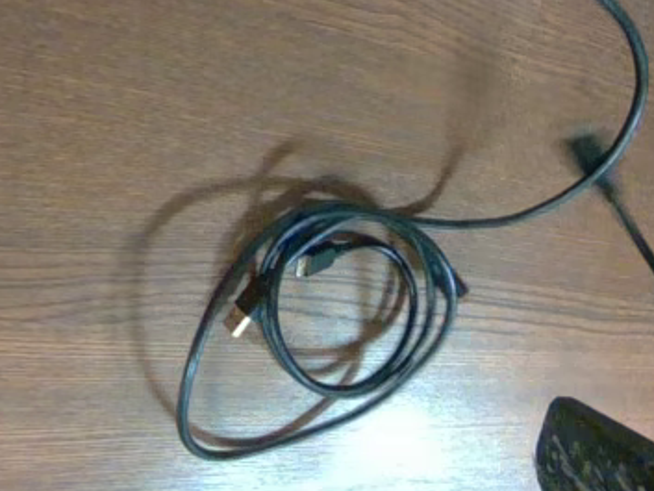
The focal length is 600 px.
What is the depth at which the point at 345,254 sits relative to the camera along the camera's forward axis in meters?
0.357

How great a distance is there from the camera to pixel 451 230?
0.396 metres

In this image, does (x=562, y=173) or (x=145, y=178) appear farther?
(x=562, y=173)

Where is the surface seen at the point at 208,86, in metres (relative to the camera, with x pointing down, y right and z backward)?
(-0.081, -0.061, -0.299)

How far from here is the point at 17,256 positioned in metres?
0.270

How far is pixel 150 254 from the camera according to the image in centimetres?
30.2

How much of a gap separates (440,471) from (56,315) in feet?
0.937

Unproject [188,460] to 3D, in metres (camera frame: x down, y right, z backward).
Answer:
(0.121, -0.079, -0.338)

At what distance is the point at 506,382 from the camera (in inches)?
17.71

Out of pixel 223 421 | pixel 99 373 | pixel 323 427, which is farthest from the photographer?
pixel 323 427

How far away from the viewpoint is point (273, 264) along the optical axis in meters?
0.327

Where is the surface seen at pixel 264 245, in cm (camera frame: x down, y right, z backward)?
(0.0, -3.6, -33.1)

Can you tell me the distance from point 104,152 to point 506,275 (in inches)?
11.05

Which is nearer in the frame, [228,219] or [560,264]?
[228,219]

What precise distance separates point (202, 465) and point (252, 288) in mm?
107

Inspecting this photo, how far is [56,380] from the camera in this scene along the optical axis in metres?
0.292

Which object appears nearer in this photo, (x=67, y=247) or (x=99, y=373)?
(x=67, y=247)

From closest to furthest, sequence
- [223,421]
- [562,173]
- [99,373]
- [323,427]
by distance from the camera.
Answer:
[99,373] → [223,421] → [323,427] → [562,173]

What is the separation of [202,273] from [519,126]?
23.2 centimetres

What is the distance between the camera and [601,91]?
17.25 inches

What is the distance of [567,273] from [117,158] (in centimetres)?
33.2

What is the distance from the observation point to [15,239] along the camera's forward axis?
269mm

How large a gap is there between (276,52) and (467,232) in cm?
17.5
